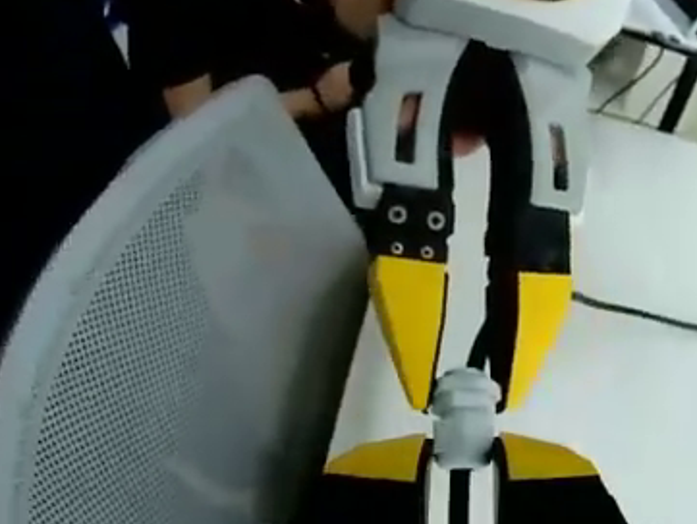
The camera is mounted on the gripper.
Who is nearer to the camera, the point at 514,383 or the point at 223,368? the point at 514,383
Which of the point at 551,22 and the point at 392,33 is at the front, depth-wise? the point at 551,22
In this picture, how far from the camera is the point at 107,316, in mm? 204 mm
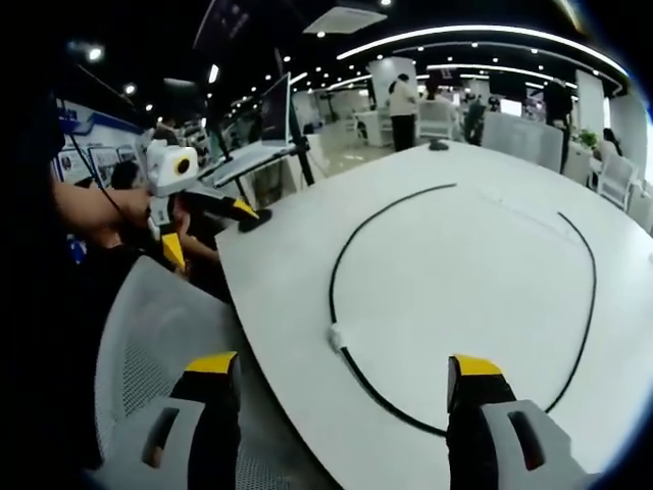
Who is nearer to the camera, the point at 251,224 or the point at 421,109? the point at 251,224
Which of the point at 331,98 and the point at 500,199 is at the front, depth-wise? the point at 500,199
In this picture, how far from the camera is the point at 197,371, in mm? 76 mm
